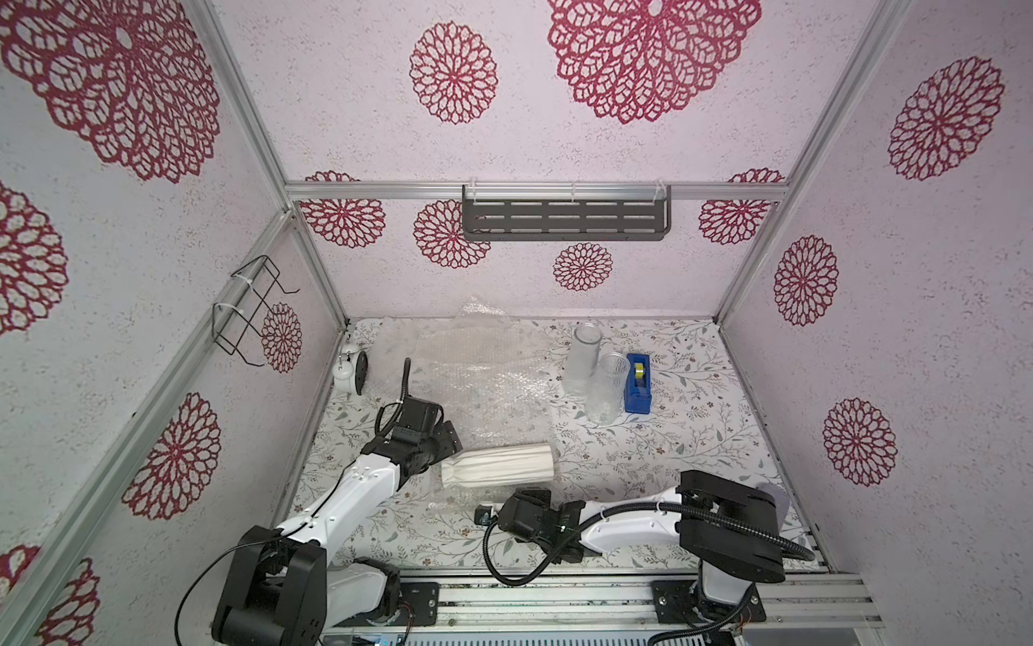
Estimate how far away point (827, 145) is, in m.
0.854
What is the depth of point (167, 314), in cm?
64.7
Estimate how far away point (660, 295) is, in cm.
122.6
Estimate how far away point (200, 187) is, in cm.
71.6
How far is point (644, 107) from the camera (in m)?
0.830
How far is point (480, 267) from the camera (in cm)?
114.8
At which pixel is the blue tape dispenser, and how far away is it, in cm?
(637, 397), 98.1 cm
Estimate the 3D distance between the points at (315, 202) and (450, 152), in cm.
36.3
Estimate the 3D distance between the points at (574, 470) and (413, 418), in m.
0.425
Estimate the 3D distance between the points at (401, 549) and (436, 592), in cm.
11.6
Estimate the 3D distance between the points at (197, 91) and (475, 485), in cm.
90.7
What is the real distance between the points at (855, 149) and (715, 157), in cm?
25.1
